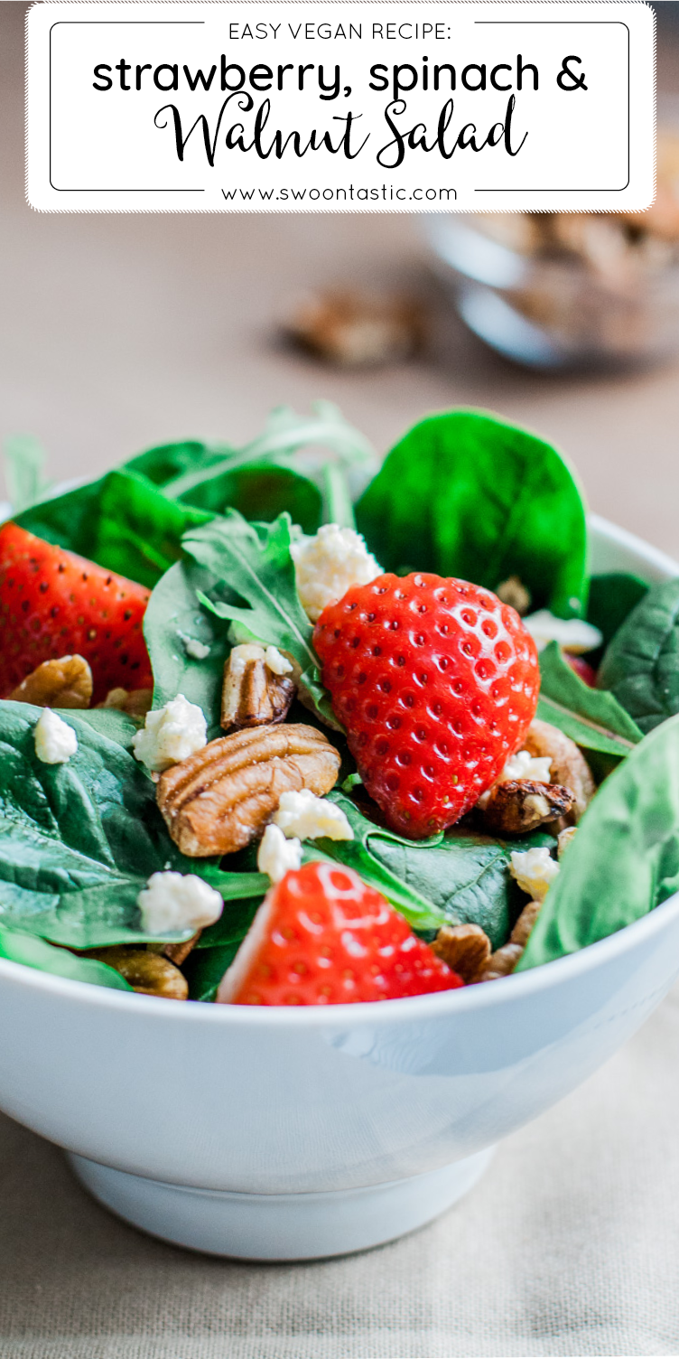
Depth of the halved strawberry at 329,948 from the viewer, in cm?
23.6

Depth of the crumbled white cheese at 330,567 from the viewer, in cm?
29.0

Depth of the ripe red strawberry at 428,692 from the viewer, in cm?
27.2

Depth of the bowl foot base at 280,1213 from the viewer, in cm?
27.1

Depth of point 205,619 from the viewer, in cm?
29.0

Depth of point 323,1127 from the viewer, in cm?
24.0

